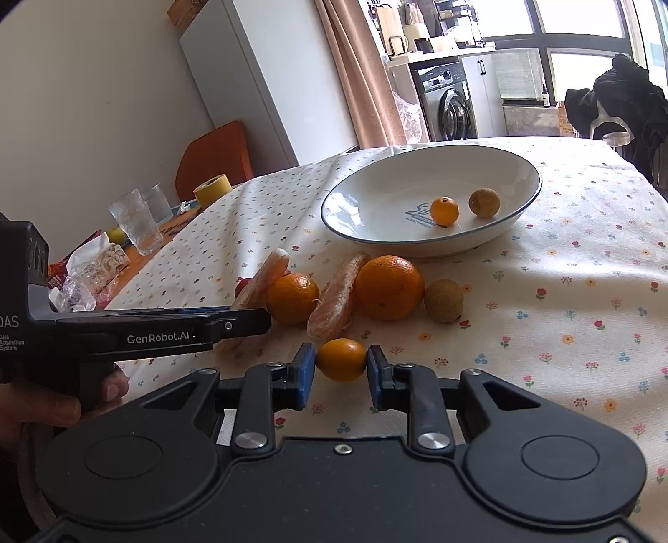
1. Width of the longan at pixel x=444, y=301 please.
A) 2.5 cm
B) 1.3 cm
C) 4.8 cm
A
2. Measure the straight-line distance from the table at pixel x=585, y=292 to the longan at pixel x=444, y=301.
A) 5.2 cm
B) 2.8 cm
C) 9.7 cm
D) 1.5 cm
C
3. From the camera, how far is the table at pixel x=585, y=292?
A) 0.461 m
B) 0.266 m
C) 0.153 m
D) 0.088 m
C
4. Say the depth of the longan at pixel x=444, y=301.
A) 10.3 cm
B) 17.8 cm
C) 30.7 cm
B
